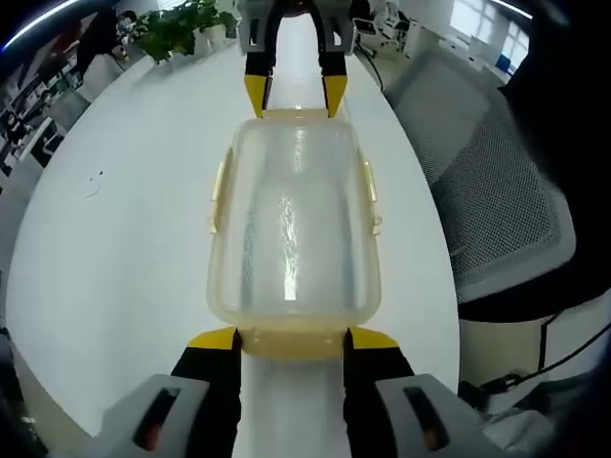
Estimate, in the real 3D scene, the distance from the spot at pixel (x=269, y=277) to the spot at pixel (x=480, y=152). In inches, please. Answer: approx 12.3 inches
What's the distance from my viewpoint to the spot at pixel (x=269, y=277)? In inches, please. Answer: That's 6.7 inches.
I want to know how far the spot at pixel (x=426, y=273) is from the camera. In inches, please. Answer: I'd say 8.5 inches.
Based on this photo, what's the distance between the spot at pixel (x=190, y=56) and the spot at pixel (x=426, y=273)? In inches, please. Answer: About 36.0 inches, straight-line.
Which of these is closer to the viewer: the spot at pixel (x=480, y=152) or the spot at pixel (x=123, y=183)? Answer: It's the spot at pixel (x=480, y=152).
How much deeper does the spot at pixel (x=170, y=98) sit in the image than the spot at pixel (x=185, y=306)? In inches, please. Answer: Roughly 7.6 inches farther from the camera.
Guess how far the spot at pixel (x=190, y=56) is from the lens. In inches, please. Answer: It's roughly 20.0 inches from the lens.
